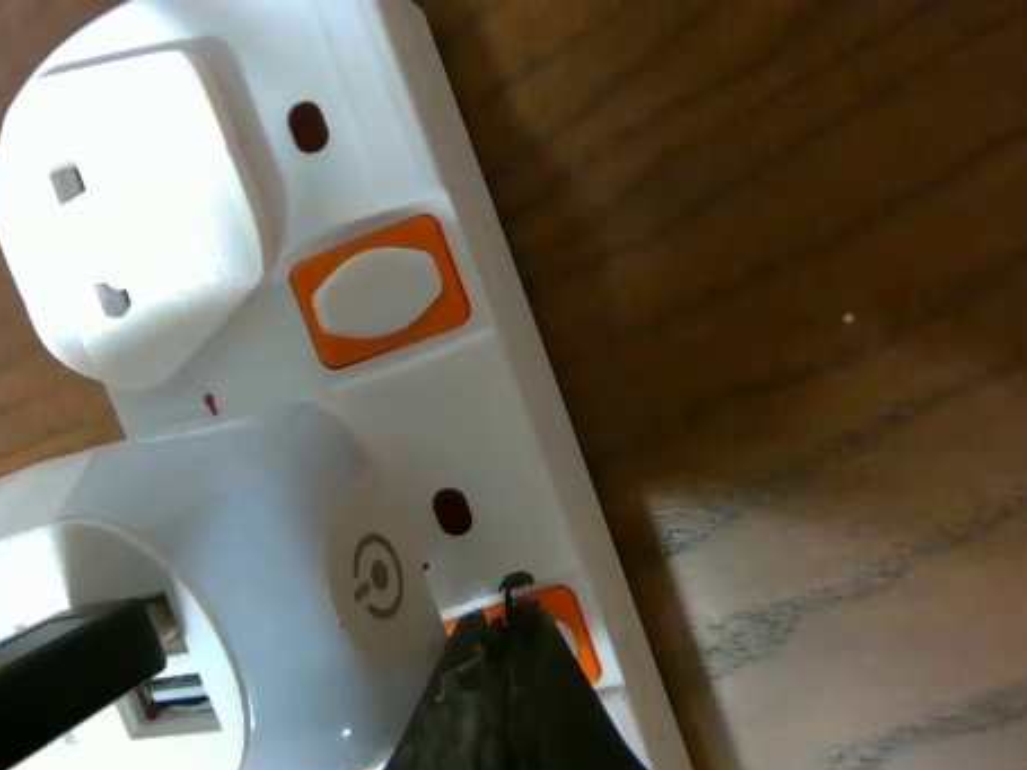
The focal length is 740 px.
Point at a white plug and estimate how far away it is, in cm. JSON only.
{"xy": [123, 204], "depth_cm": 10.3}
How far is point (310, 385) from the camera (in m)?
0.103
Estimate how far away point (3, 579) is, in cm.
8.6
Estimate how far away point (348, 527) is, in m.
0.081
